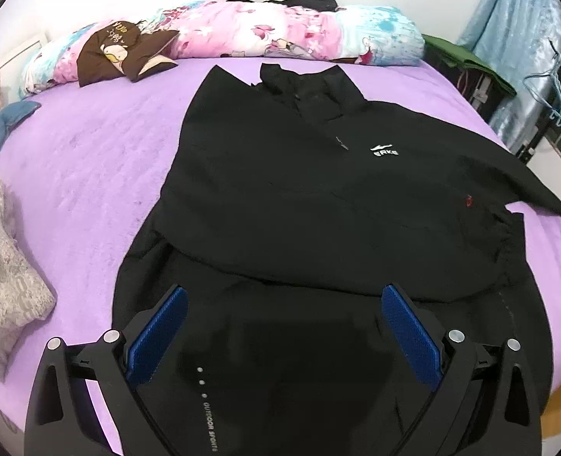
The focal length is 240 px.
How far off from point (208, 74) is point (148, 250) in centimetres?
26.8

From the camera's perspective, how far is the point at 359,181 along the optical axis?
31.7cm

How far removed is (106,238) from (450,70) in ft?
3.894

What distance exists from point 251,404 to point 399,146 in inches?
17.02

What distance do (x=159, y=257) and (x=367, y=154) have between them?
0.332 metres

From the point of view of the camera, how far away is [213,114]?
0.288 metres

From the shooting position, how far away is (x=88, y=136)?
0.382 m

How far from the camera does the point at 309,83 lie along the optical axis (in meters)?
0.449

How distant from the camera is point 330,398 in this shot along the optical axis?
0.547ft

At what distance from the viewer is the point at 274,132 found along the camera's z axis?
311 millimetres

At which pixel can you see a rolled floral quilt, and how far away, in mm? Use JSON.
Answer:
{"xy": [267, 34], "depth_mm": 585}

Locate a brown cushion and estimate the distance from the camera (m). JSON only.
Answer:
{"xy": [113, 53], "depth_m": 0.494}

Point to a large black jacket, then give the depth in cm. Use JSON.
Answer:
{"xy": [324, 188], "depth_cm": 30.1}

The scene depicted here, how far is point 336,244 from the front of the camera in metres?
0.255

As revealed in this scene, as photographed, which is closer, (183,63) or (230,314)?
(230,314)

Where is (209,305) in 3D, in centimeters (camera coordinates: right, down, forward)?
(-6.7, 7.3, 21.1)

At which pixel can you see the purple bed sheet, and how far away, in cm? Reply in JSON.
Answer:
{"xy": [94, 157], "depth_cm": 34.2}

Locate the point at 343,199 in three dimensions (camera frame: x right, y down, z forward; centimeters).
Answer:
(7.9, -3.6, 29.2)

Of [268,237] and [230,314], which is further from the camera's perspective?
[268,237]

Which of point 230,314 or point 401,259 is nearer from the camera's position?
point 230,314

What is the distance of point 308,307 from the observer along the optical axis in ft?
0.709

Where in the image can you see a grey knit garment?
(5, 266)
